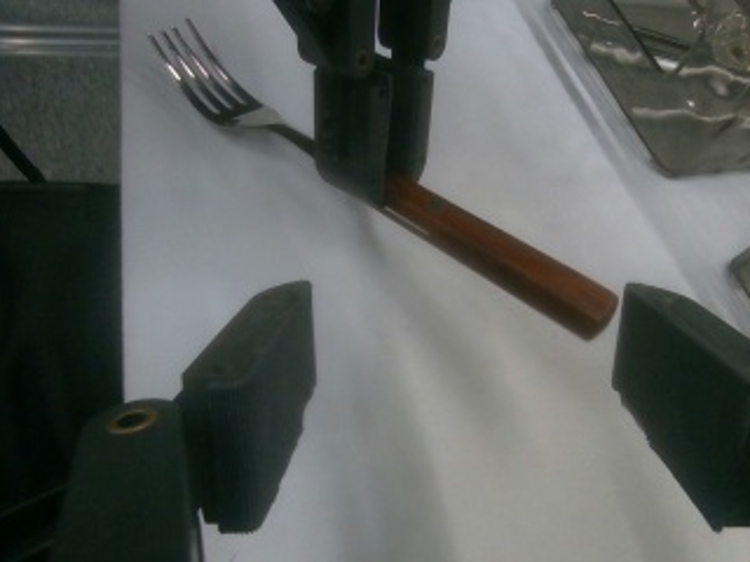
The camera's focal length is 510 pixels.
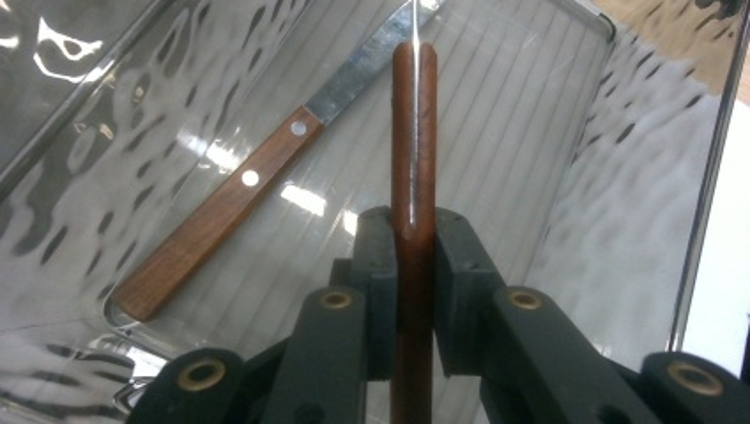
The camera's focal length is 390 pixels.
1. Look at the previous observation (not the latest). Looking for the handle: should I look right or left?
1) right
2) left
1) right
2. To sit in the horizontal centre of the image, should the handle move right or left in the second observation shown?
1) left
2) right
2) right
